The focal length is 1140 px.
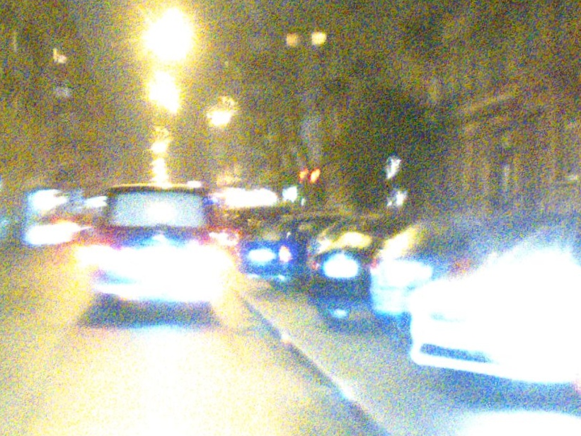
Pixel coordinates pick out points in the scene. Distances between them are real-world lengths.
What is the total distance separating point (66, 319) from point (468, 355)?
837 centimetres

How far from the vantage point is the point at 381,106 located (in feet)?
152

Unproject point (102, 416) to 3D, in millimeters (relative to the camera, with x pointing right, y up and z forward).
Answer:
(-1433, -1451, 8682)

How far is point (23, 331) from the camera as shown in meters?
15.0

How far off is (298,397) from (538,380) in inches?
77.3

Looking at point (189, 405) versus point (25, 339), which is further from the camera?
point (25, 339)

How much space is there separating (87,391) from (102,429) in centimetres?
187

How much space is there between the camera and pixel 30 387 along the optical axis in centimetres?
1004

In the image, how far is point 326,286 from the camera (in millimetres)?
15622

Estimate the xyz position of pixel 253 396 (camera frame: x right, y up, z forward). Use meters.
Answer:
(-0.32, -1.49, 10.02)

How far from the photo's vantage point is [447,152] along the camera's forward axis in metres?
47.4

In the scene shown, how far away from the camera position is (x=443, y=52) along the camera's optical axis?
157ft

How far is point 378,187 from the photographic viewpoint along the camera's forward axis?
155 ft

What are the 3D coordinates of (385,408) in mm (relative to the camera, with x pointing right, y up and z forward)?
(767, -1484, 9453)

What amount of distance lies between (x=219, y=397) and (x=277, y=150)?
58.3m

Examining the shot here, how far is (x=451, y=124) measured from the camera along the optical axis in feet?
153

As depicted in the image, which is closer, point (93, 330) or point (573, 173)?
point (93, 330)

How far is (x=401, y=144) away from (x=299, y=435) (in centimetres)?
3806

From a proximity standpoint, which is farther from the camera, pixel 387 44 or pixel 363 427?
pixel 387 44

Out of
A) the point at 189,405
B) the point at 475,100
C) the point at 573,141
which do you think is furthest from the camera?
the point at 475,100

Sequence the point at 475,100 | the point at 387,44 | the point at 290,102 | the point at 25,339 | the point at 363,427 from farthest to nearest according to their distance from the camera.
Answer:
1. the point at 290,102
2. the point at 387,44
3. the point at 475,100
4. the point at 25,339
5. the point at 363,427

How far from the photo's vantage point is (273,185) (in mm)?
78509

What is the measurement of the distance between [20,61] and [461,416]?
61.3 metres
